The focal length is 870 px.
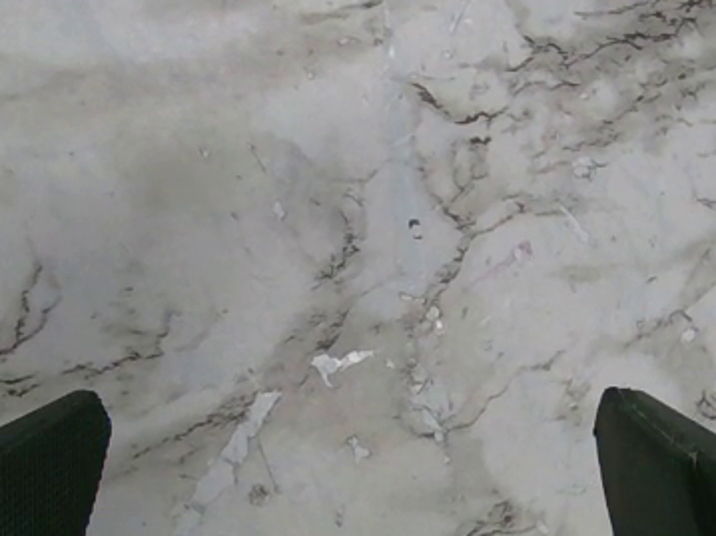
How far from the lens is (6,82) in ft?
0.636

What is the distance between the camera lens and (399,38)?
9.20 inches

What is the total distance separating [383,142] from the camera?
23.4cm

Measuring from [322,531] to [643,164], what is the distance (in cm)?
15.1

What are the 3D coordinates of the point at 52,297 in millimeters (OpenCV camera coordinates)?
(-70, 7, 202)

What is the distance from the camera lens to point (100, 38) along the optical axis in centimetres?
20.2

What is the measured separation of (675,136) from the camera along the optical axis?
0.279 metres

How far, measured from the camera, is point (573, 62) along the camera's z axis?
259 mm

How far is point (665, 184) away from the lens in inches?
10.99

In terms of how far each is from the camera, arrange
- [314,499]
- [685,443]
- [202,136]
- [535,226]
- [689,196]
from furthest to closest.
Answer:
[689,196], [535,226], [314,499], [202,136], [685,443]

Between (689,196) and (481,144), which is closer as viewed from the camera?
(481,144)

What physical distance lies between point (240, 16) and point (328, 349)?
0.088 metres

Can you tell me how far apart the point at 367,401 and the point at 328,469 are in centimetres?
2.1

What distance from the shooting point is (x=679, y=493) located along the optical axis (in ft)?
0.358

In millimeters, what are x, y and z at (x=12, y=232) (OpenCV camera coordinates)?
(-77, -8, 197)

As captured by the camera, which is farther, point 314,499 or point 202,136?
point 314,499

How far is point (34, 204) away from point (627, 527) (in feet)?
0.472

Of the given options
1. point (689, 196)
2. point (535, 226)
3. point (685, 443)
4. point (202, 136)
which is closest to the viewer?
point (685, 443)

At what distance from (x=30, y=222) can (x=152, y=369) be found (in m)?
0.045

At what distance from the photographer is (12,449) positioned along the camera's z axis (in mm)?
112

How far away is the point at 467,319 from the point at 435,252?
2.3cm

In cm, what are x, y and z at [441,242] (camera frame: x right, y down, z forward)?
(2.4, -0.7, 24.5)

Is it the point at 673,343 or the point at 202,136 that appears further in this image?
the point at 673,343
